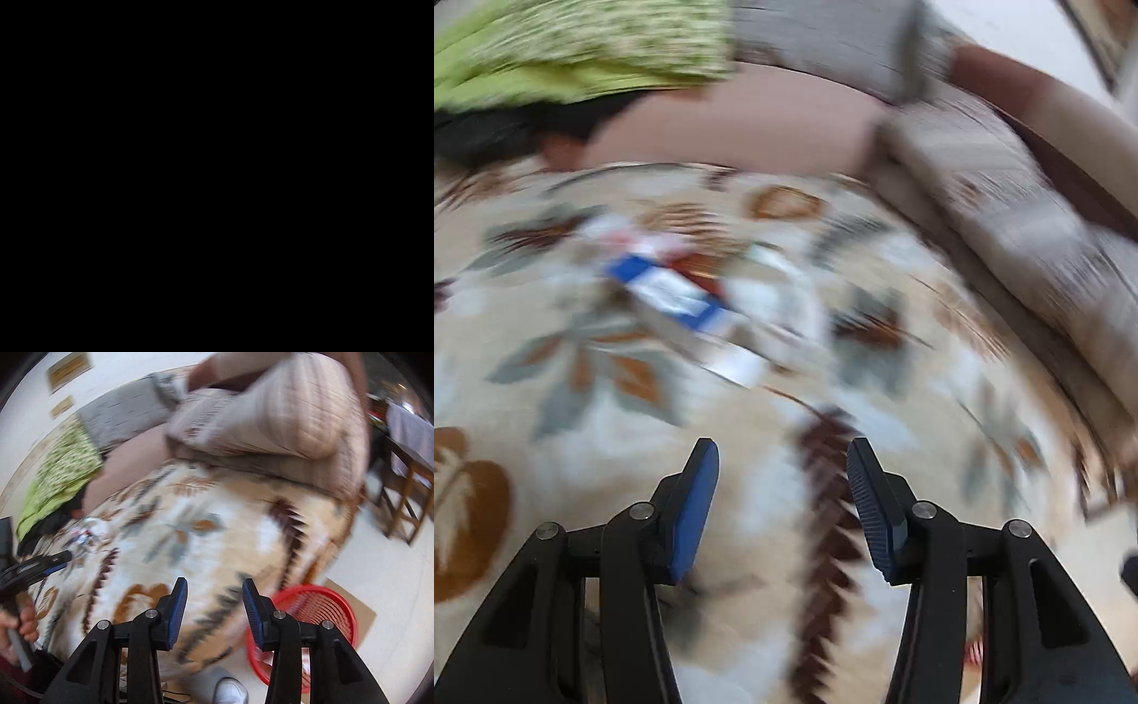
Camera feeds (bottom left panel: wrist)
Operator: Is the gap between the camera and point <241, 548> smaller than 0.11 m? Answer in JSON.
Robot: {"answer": false}
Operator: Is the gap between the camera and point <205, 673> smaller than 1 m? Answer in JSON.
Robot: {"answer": true}
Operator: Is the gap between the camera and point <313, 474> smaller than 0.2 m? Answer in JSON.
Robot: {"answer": false}
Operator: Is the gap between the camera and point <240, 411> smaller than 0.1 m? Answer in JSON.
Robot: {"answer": false}
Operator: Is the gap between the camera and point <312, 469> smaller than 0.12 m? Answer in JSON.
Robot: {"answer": false}
